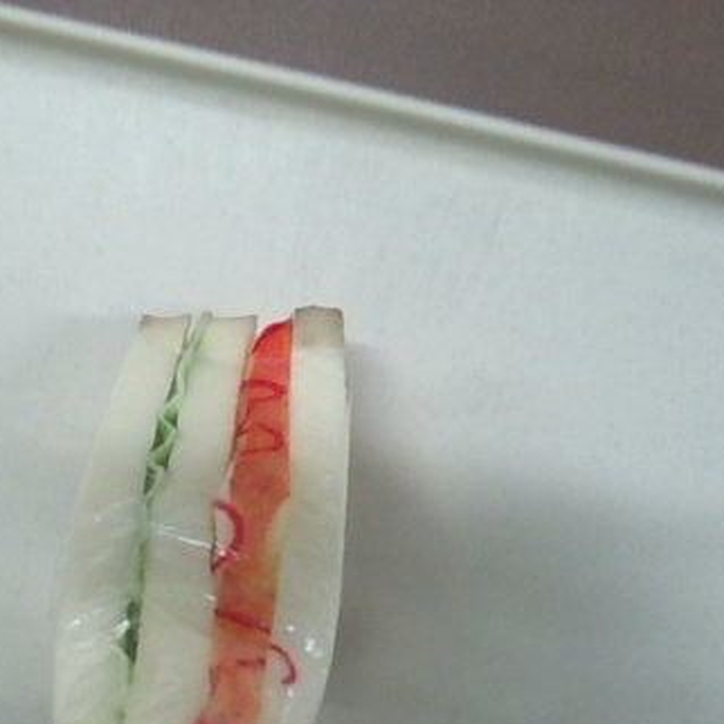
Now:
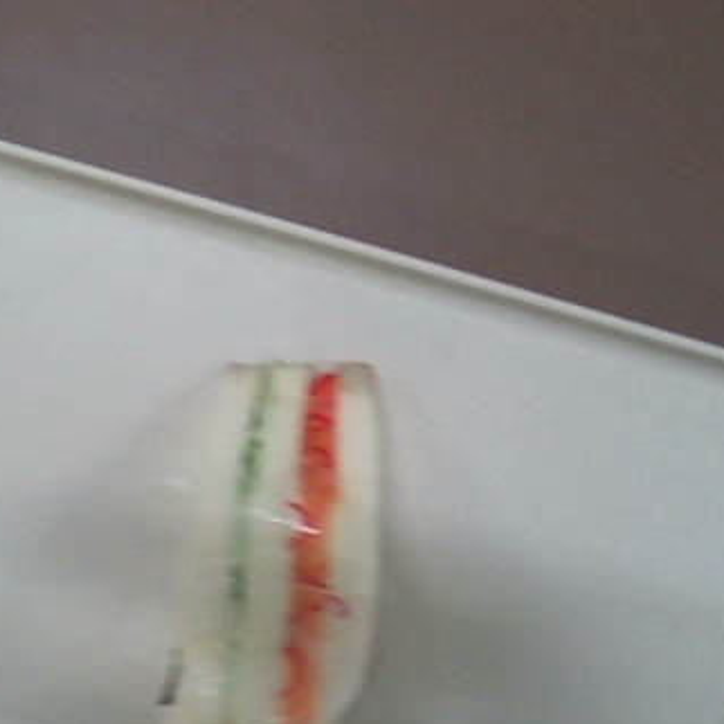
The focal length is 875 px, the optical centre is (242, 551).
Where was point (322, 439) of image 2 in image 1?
moved
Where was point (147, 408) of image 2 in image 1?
[113, 326]
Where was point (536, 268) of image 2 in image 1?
[602, 112]
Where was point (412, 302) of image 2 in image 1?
[442, 168]
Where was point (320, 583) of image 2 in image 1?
moved
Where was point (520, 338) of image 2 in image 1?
[583, 207]
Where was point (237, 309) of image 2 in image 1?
[218, 191]
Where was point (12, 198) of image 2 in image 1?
out of view
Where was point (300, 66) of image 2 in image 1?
out of view
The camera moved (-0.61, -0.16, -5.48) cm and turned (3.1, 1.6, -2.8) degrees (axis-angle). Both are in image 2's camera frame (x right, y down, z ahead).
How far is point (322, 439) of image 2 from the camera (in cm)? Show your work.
In image 1: it moved, so can't triangulate
Depth by eye: about 26.0 cm
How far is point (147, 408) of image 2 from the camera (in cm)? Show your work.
In image 1: (113, 326)
Lens distortion: small
Corrected for the turn = (113, 326) rotated by (-3.1, -1.6, 2.8) degrees = (100, 368)
Parallax in x = 100 - 147 = -47 px
Pixels from centre = 100 - 242 = -142 px
Depth = (focal length * move right - pixels from centre * move ahead) / parallax = (875 * (-0.61) - (-142) * (-5.48)) / (-47) = (-533.75 - 778.16) / (-47) = -1311.91 / (-47) = 27.9 cm
